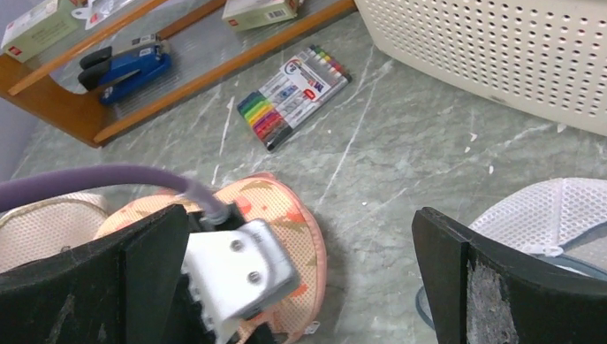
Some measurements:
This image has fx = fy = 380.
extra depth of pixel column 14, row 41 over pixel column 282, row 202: 6 inches
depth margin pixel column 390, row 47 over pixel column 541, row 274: 14 inches
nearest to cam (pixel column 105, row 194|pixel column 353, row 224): Pixel column 353, row 224
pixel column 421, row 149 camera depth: 16 inches
